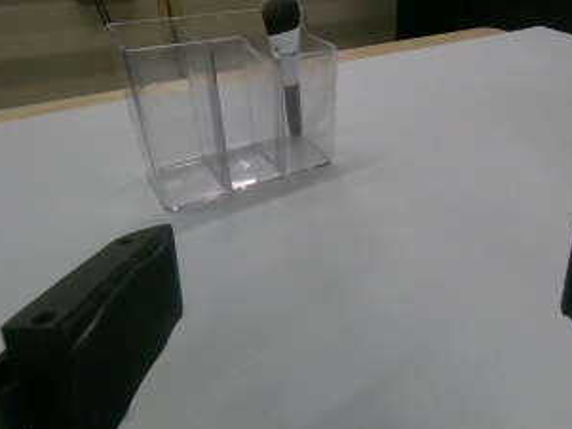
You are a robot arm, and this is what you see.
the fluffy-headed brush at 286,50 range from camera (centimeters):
24.7
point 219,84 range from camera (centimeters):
23.9
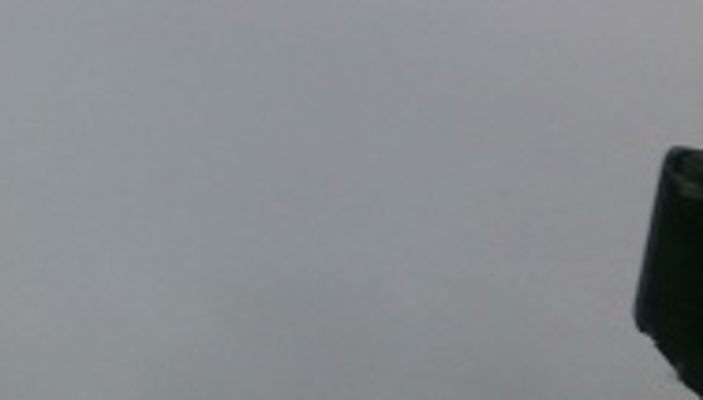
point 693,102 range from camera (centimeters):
28.4
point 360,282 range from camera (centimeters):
21.5
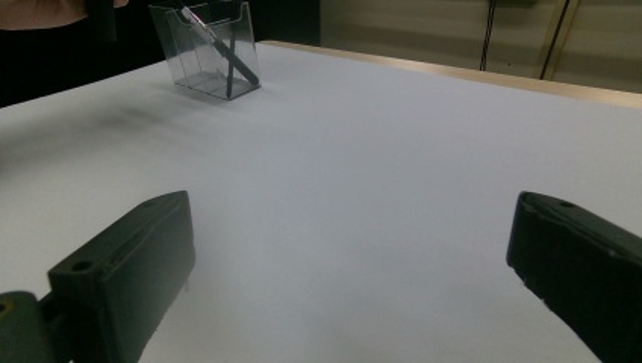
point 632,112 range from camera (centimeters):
30.9
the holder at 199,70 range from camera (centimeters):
40.2
